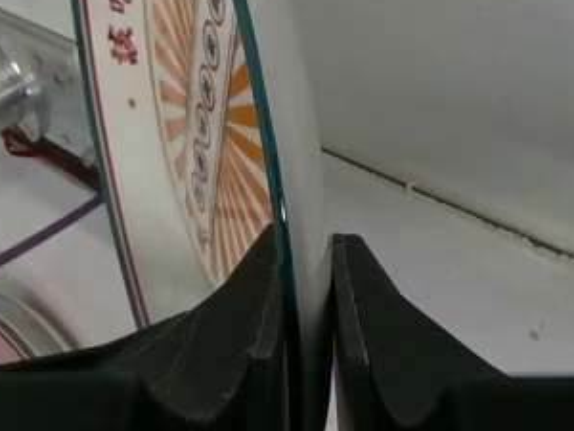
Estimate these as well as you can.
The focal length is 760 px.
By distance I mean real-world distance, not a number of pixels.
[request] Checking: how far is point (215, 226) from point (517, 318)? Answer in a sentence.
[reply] The direct distance between point (215, 226) and point (517, 318) works out to 146 mm.
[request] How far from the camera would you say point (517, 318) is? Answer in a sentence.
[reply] The estimated depth of point (517, 318) from the camera is 295 mm.
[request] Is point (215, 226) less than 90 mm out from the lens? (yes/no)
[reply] no
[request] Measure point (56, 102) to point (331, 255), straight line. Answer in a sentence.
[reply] The distance of point (56, 102) from point (331, 255) is about 372 mm.
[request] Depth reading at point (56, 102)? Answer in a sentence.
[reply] Point (56, 102) lies at roughly 460 mm from the camera.
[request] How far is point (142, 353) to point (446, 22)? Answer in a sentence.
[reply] Between point (142, 353) and point (446, 22), the distance is 183 mm.
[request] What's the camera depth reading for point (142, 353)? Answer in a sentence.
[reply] Seen from the camera, point (142, 353) lies at a depth of 88 mm.
